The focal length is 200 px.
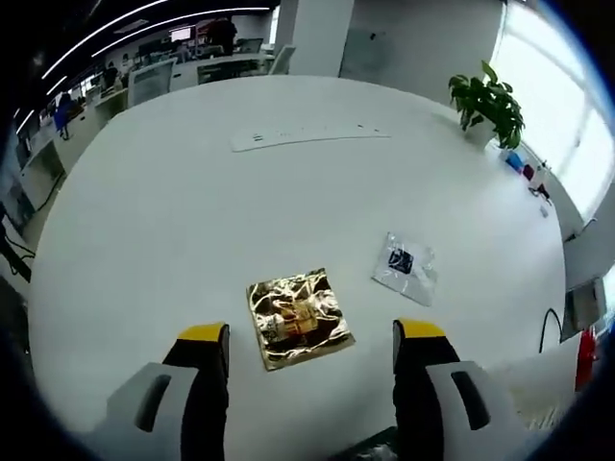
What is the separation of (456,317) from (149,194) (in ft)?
1.185

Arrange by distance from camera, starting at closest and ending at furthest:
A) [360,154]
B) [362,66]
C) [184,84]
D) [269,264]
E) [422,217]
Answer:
1. [269,264]
2. [422,217]
3. [360,154]
4. [184,84]
5. [362,66]

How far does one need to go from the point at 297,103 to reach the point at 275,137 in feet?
0.630

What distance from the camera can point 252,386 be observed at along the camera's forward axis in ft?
0.329

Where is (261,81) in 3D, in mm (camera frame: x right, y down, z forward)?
(-170, -510, 543)

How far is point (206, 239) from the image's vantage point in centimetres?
16.3

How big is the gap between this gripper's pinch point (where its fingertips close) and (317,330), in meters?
0.022

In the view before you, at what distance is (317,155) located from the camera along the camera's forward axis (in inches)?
10.40

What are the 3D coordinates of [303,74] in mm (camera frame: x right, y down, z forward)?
(-107, -1999, 2046)

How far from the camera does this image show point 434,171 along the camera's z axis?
29.8 cm

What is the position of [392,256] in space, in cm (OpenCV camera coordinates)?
(7.5, 2.5, 17.7)

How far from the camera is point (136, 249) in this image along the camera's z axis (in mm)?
144

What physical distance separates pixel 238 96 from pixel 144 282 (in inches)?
19.14

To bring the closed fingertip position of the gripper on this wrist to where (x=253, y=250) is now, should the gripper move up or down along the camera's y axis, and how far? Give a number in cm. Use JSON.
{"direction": "up", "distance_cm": 3.4}

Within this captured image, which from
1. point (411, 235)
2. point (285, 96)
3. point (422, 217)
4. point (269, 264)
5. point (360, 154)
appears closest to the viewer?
point (269, 264)

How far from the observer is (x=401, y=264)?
172 mm

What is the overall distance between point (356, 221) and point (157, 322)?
0.202 metres

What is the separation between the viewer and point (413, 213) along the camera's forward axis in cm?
21.8

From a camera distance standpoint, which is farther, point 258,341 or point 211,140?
point 211,140

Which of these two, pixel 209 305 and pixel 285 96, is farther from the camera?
pixel 285 96

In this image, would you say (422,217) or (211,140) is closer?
(422,217)

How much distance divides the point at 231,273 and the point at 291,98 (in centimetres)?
45.2

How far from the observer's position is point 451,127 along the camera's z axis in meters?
0.578

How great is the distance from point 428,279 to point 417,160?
23.1 centimetres

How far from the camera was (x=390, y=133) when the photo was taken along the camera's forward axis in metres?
0.362

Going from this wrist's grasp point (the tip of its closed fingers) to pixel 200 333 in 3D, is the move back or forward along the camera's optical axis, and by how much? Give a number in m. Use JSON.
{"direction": "back", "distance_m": 0.043}

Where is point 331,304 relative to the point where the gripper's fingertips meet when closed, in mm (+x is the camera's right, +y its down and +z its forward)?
(17, 5, 20)
